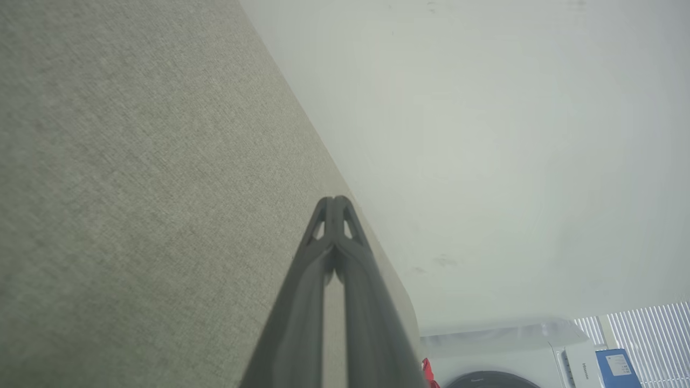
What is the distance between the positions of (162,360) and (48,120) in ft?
0.439

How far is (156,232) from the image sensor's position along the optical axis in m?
0.149

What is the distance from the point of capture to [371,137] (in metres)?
0.642

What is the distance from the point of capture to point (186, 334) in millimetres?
150

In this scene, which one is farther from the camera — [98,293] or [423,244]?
[423,244]

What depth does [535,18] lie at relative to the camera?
0.487 meters

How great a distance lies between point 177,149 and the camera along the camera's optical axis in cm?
17.8

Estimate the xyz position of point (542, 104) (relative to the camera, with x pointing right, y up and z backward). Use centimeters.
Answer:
(44.3, 17.8, -57.7)

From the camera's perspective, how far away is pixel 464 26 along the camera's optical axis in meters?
0.501

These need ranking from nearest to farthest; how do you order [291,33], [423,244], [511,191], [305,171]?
1. [305,171]
2. [291,33]
3. [511,191]
4. [423,244]

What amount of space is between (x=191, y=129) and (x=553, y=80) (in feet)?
2.252

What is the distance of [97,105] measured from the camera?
14.0cm

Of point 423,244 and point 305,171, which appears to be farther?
point 423,244

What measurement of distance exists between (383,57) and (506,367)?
126.6cm

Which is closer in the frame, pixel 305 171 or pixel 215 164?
pixel 215 164

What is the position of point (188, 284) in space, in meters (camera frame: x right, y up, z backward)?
(-0.094, -0.061, -0.158)

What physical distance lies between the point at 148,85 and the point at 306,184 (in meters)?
0.191

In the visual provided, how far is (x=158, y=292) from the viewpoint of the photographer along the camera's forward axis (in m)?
0.142

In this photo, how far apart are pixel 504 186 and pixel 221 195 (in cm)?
72.4

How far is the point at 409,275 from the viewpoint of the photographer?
929mm

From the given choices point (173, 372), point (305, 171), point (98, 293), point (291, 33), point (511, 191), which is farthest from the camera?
point (511, 191)

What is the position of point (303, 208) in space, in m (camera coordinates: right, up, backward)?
(-0.046, -0.028, -0.303)

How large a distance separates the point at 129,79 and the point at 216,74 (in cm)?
8.8
